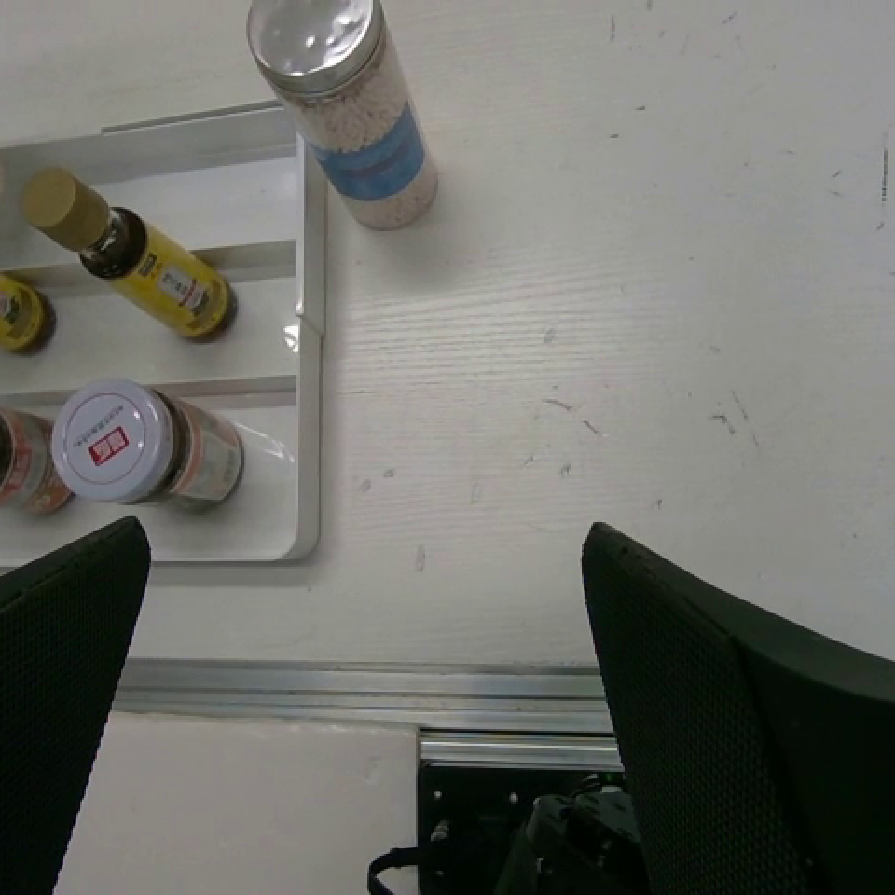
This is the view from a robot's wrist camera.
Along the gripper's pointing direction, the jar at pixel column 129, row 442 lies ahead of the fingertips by 143 millimetres.
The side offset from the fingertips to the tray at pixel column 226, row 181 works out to 103 millimetres left.
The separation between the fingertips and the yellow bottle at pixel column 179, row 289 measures 285 millimetres.
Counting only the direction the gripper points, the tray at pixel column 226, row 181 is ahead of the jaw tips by 349 millimetres.
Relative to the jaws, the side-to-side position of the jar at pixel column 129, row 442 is 121 millimetres left.
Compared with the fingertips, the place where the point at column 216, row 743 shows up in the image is lower.
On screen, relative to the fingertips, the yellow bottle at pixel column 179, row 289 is higher.
